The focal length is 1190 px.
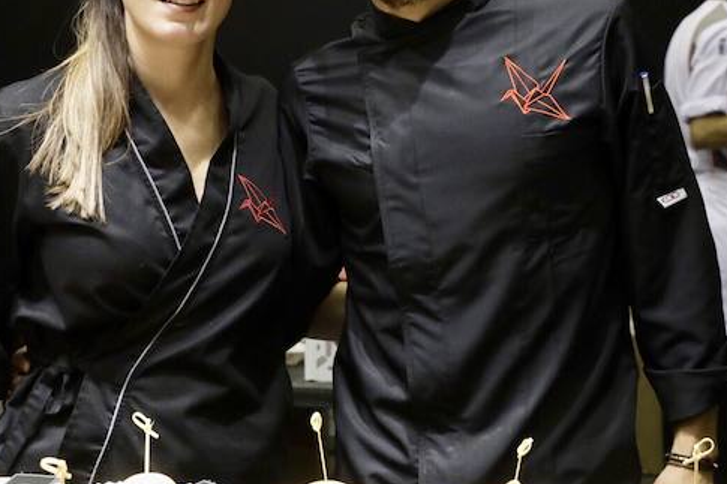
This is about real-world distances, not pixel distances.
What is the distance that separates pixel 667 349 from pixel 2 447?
3.34 feet

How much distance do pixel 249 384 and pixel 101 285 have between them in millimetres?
271

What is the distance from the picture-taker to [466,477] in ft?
5.80

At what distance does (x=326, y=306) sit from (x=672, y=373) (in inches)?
23.0

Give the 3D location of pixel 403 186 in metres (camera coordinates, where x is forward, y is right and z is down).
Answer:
(1.82, 0.06, -0.08)

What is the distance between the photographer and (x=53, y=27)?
4224 mm

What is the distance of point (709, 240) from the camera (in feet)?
5.99

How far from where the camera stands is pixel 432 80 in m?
1.85

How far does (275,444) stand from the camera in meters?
1.84

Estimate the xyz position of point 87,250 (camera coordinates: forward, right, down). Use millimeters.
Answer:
(1760, -413, 14)

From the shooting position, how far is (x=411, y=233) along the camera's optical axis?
181 centimetres

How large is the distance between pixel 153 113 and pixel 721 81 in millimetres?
2229

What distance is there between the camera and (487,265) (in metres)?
1.79

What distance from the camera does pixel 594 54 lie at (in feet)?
5.92

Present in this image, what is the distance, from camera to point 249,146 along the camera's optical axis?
1.90 metres

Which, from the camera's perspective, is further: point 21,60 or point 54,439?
point 21,60

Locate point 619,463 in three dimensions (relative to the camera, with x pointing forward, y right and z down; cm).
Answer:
(183, 38, 33)

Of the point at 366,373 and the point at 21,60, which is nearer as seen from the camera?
the point at 366,373

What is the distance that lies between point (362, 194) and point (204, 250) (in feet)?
0.86

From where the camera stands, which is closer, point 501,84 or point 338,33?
point 501,84

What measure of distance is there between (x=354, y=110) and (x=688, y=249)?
0.55m
